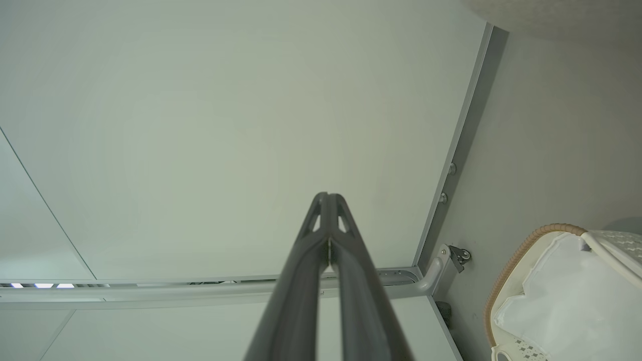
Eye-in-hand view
Q1. Work out whether the spot at 484,288 or the spot at 96,282 is the more distant one.
A1. The spot at 96,282

Q2. Work out whether the spot at 57,44 or the spot at 247,327 is the more distant one.
A2. The spot at 247,327

Q3. Tell me how far it is between the spot at 169,171 and the spot at 247,327. (in cm)
A3. 49.3 cm

Q4. Depth estimate for the spot at 370,162, please. (in cm)
A4. 70.3 cm

Q5. At what distance from the camera does the spot at 106,318 appear (cm)?
A5. 68.2 cm

Q6. Find the distance between the spot at 370,162 and the spot at 57,44. (in cm)
A6. 76.3 cm

Q7. What's the distance from my viewpoint to the spot at 169,171 (cm)?
A7. 64.2 cm

Q8. How far is the spot at 106,318 from the spot at 484,288 (cm)?
A8. 108.5 cm

